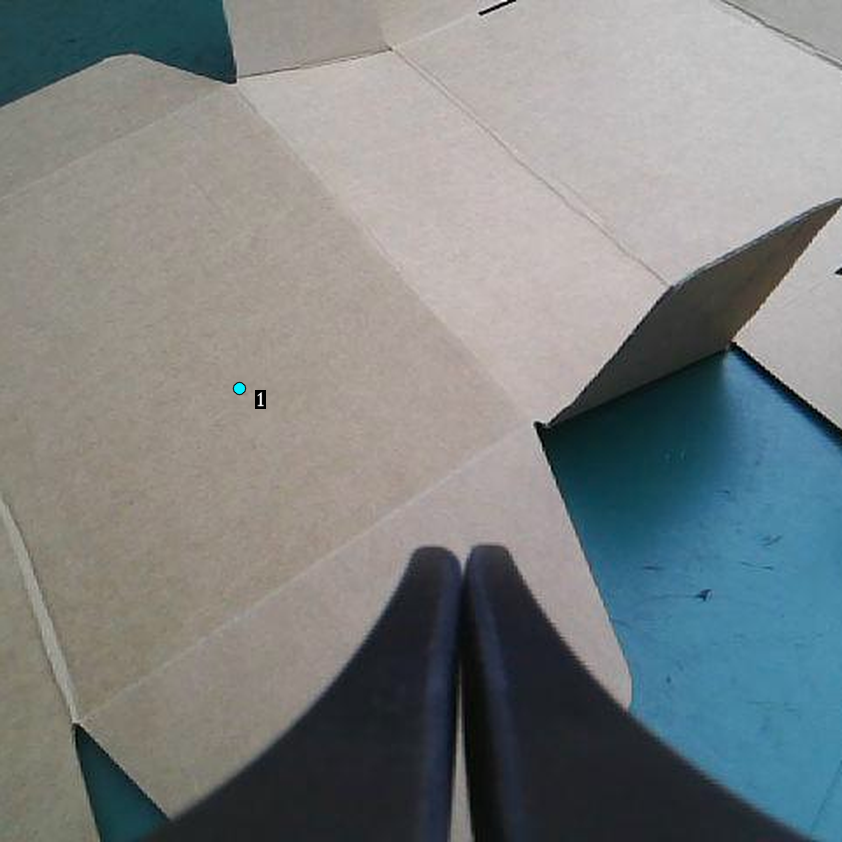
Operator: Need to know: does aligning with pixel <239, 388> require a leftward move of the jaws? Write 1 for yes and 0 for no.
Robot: 1
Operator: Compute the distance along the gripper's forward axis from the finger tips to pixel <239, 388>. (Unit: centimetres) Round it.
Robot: 22 centimetres
